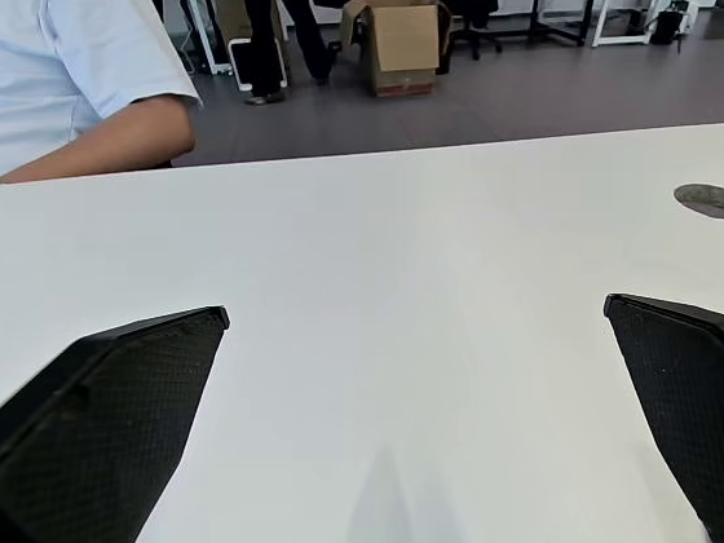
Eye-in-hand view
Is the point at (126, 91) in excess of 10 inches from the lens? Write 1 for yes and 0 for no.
1
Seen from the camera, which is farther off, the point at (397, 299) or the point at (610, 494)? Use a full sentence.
Of the point at (397, 299) and the point at (610, 494), the one with the larger depth is the point at (397, 299).
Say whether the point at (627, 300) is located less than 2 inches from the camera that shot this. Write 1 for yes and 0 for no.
0
